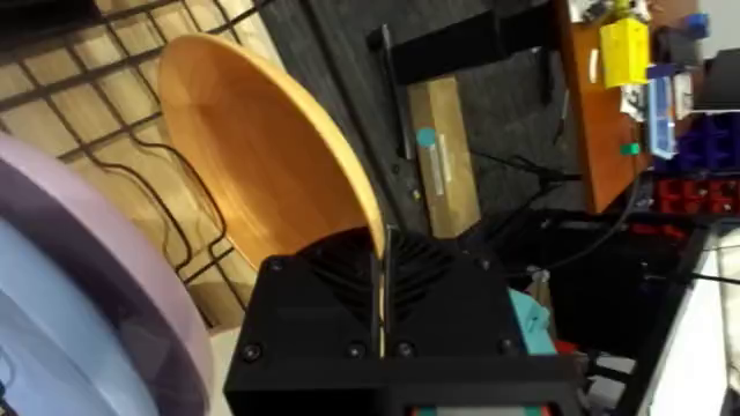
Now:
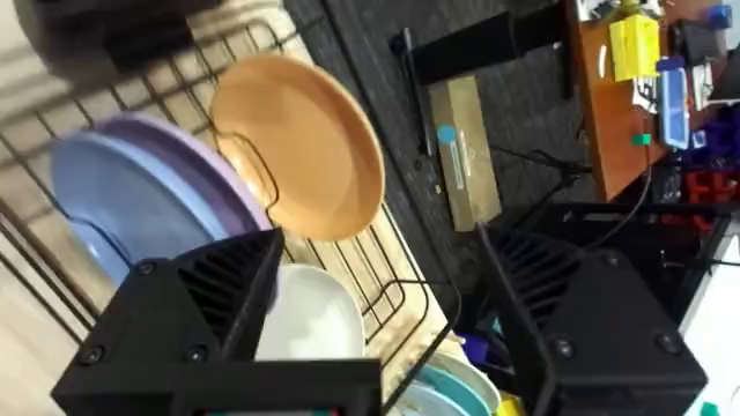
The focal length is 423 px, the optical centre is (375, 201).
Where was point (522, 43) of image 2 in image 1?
[507, 43]
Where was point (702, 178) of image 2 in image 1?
[673, 186]
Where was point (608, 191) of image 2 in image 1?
[599, 199]
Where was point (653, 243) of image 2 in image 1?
[635, 254]
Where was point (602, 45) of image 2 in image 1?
[593, 49]
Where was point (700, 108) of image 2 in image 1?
[681, 117]
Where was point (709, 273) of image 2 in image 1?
[690, 287]
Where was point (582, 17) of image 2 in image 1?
[573, 18]
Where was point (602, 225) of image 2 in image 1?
[581, 234]
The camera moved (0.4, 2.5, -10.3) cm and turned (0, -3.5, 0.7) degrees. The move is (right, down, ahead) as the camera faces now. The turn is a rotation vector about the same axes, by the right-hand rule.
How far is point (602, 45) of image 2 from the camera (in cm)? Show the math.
In image 1: (593, 49)
Lens distortion: small
With the camera's turn undone = (593, 49) rotated by (0, 3.5, -0.7) degrees = (625, 41)
Disparity in x = 625 − 602 = 23 px
Pixels from centre = 625 − 375 = 250 px
Depth = (focal length × move right − pixels from centre × move ahead) ÷ disparity = (423 × 0.4 − 250 × (-10.3)) ÷ 23 = (169.2 − (-2575)) ÷ 23 = 2744.2 ÷ 23 = 119.3 cm
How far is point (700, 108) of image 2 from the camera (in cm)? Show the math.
In image 1: (681, 117)
Lens distortion: small
With the camera's turn undone = (681, 117) rotated by (0, 3.5, -0.7) degrees = (721, 109)
Disparity in x = 721 − 700 = 21 px
Pixels from centre = 721 − 375 = 346 px
Depth = (focal length × move right − pixels from centre × move ahead) ÷ disparity = (423 × 0.4 − 346 × (-10.3)) ÷ 21 = (169.2 − (-3563.8)) ÷ 21 = 3733 ÷ 21 = 177.8 cm
